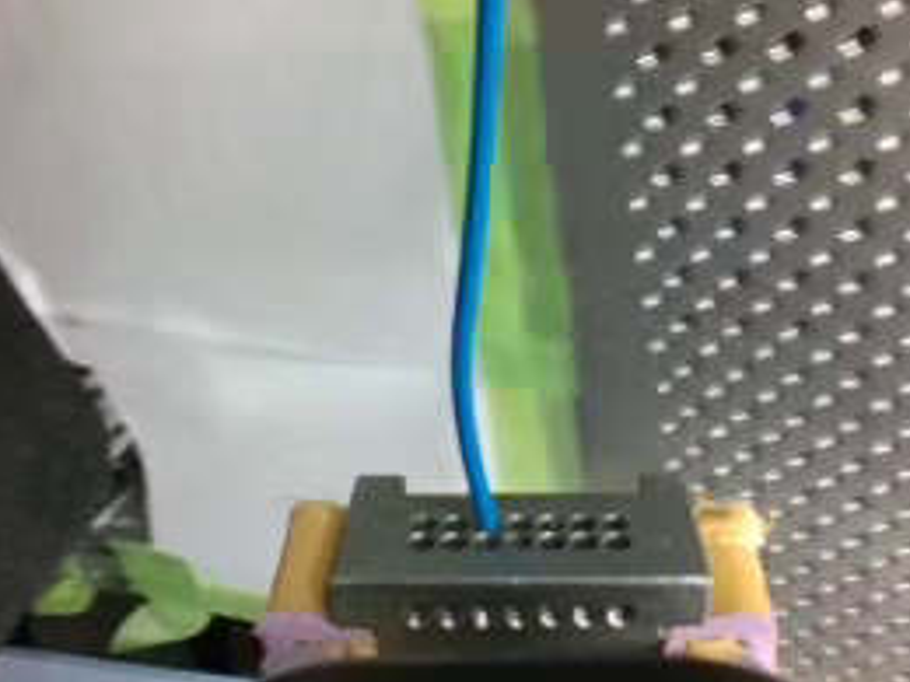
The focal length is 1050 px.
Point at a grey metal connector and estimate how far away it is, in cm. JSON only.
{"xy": [516, 582], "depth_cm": 11.3}
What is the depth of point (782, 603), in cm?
45.6
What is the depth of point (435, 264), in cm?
41.3
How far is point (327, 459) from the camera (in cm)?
52.2
